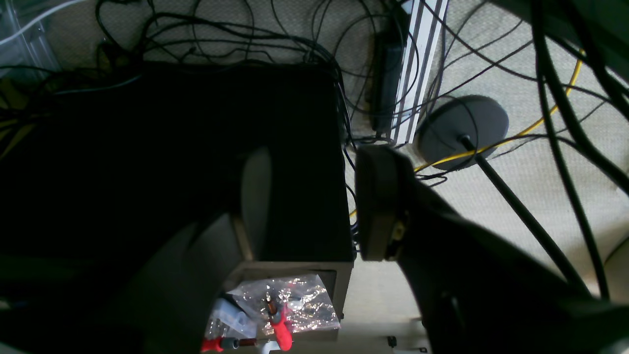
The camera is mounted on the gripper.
[request] Compute the depth of the point at (285, 62) in camera coordinates. [centimeters] Roughly is fine. Just the number.
[reply] 65
[request] Tell me the distance from the viewpoint to the point at (40, 34). [centimeters] Roughly is fine. Just the number.
[reply] 59
[request] The point at (567, 64) vs the point at (318, 236): is the first one farther from the camera? Return a boolean.
[reply] true
[request] Judging by depth only, is the point at (477, 195) nearer to the viewer than the point at (282, 302)? Return a boolean.
[reply] false
